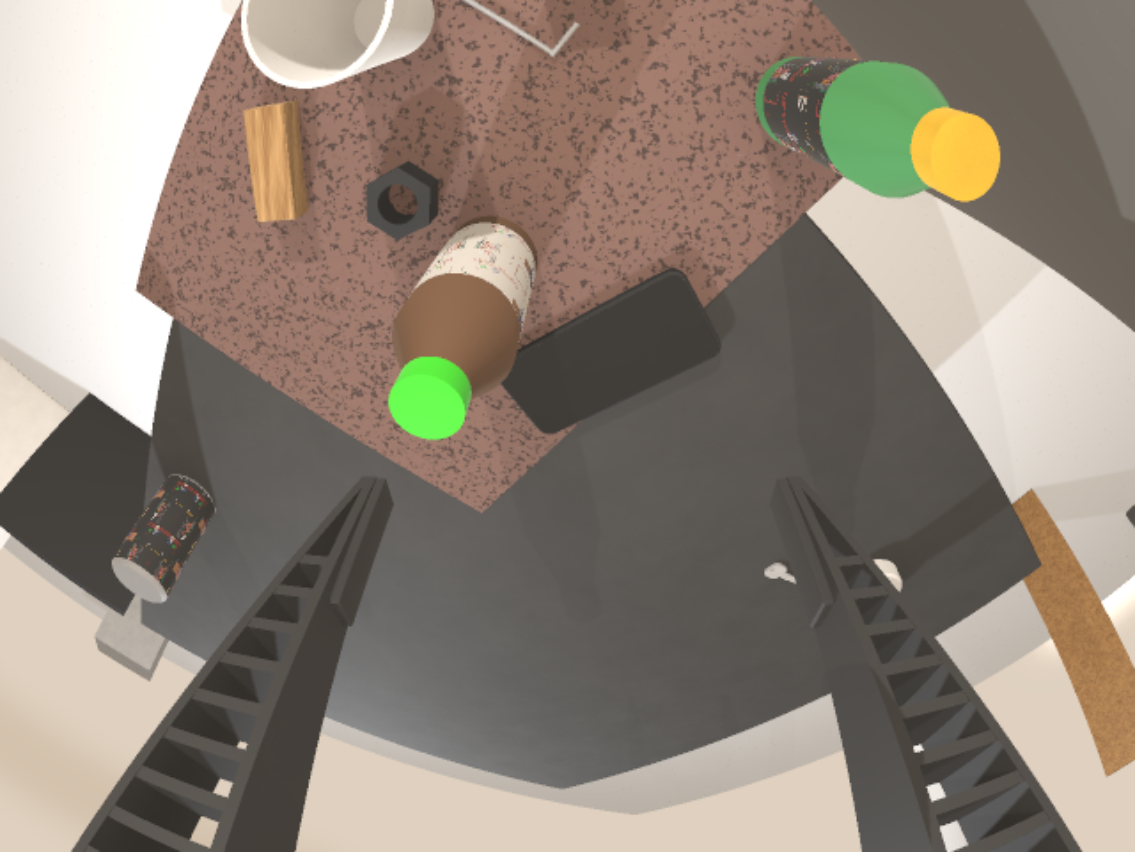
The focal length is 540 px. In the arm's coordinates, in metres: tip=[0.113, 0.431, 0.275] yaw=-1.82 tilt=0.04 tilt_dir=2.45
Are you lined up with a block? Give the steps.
Block: at (275, 162)
Going straight down, the gripper lands at: (587, 203)
Offset right in the image: about -0.183 m
Offset up in the image: about 0.045 m
Image right, in the arm's axes = (cos(yaw), sin(yaw)) = (cos(-1.82), sin(-1.82)) = (-0.247, -0.969)
Image up, in the arm's axes = (-sin(yaw), cos(yaw)) = (0.969, -0.247)
Move = offset right * image right + offset up * image up = -0.183 * (-0.247, -0.969) + 0.045 * (0.969, -0.247) = (0.089, 0.166) m
New position = tip + move = (0.113, 0.431) + (0.089, 0.166) = (0.202, 0.597) m
Length of the move = sqrt(0.089^2 + 0.166^2) = 0.188 m
Lined up (within 0.02 m)? 0.188 >= 0.02, so no
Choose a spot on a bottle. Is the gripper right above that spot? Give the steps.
Bottle: at (461, 325)
Going straight down, the gripper lands at: (587, 203)
Offset right in the image: about -0.049 m
Offset up in the image: about -0.017 m
Image right, in the arm's axes = (cos(yaw), sin(yaw)) = (cos(-1.82), sin(-1.82)) = (-0.247, -0.969)
Image up, in the arm's axes = (-sin(yaw), cos(yaw)) = (0.969, -0.247)
Move = offset right * image right + offset up * image up = -0.049 * (-0.247, -0.969) + (-0.017) * (0.969, -0.247) = (-0.004, 0.052) m
New position = tip + move = (0.113, 0.431) + (-0.004, 0.052) = (0.109, 0.483) m
Length of the move = sqrt((-0.004)^2 + 0.052^2) = 0.052 m
Lined up (within 0.02 m)? 0.052 >= 0.02, so no
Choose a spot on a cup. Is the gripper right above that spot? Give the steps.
Cup: at (330, 36)
Going straight down, the gripper lands at: (587, 203)
Offset right in the image: about -0.131 m
Offset up in the image: about 0.112 m
Image right, in the arm's axes = (cos(yaw), sin(yaw)) = (cos(-1.82), sin(-1.82)) = (-0.247, -0.969)
Image up, in the arm's axes = (-sin(yaw), cos(yaw)) = (0.969, -0.247)
Move = offset right * image right + offset up * image up = -0.131 * (-0.247, -0.969) + 0.112 * (0.969, -0.247) = (0.141, 0.099) m
New position = tip + move = (0.113, 0.431) + (0.141, 0.099) = (0.254, 0.530) m
Length of the move = sqrt(0.141^2 + 0.099^2) = 0.172 m
Lined up (within 0.02 m)? 0.172 >= 0.02, so no
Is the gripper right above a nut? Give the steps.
Nut: at (391, 215)
Going straight down, the gripper lands at: (587, 203)
Offset right in the image: about -0.116 m
Offset up in the image: about 0.000 m
Image right, in the arm's axes = (cos(yaw), sin(yaw)) = (cos(-1.82), sin(-1.82)) = (-0.247, -0.969)
Image up, in the arm's axes = (-sin(yaw), cos(yaw)) = (0.969, -0.247)
Move = offset right * image right + offset up * image up = -0.116 * (-0.247, -0.969) + 0.000 * (0.969, -0.247) = (0.029, 0.112) m
New position = tip + move = (0.113, 0.431) + (0.029, 0.112) = (0.142, 0.543) m
Length of the move = sqrt(0.029^2 + 0.112^2) = 0.116 m
Lined up (within 0.02 m)? 0.116 >= 0.02, so no
